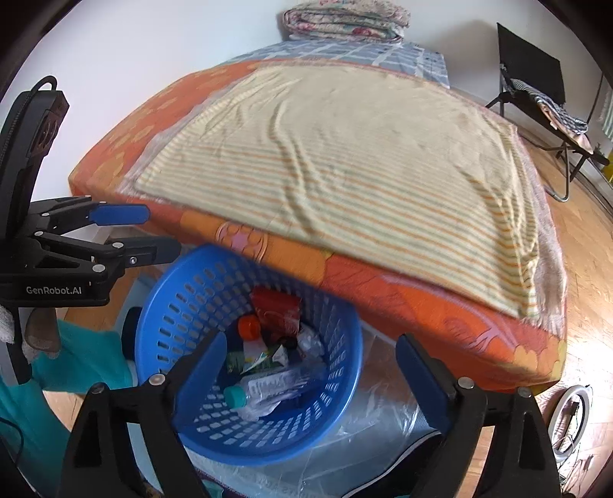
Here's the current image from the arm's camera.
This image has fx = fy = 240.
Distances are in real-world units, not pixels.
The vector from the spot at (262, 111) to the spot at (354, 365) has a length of 35.9 cm.
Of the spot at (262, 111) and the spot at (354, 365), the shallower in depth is the spot at (354, 365).
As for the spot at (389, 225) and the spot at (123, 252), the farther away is the spot at (389, 225).
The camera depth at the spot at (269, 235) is 20.2 cm.
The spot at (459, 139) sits 26.0 cm from the camera.
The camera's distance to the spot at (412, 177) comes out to 21.9 cm.
